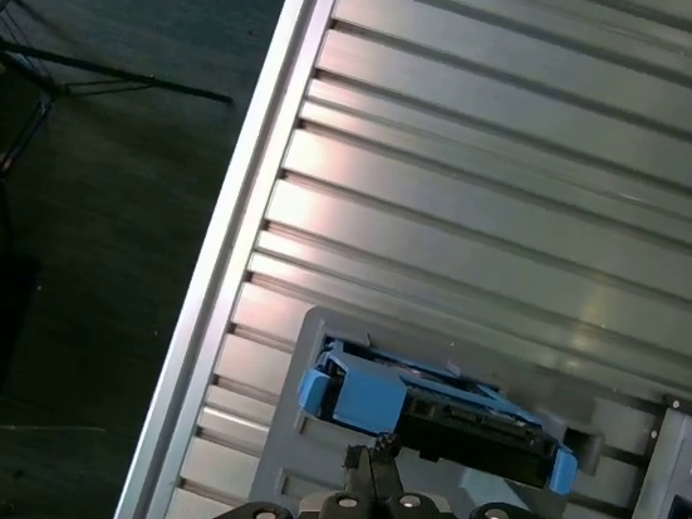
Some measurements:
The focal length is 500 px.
estimated depth of the point at (516, 230): 0.366 m
the point at (237, 405) camera depth: 0.359 m
depth to the point at (166, 151): 1.202 m
foreground pick, the point at (430, 420) vs the point at (656, 175): The point at (430, 420)
distance camera to the point at (162, 238): 1.186 m
distance the point at (430, 420) to the point at (166, 151): 1.150 m
the point at (309, 128) depth: 0.374 m
